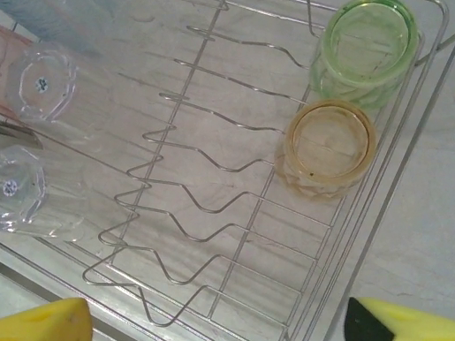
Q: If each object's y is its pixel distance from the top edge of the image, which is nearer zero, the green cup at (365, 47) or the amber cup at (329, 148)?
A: the green cup
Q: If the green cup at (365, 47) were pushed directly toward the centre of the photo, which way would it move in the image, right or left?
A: left
